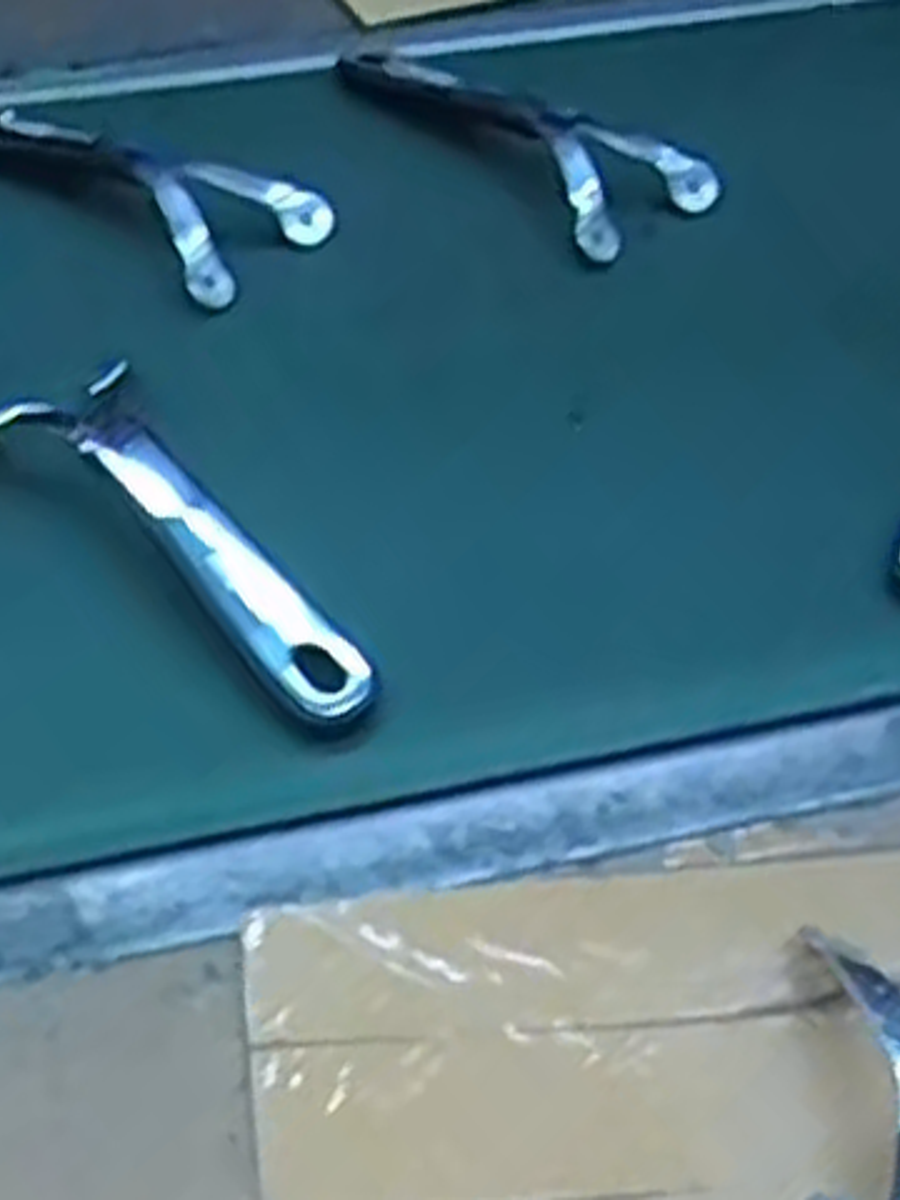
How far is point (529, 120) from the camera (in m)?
0.792
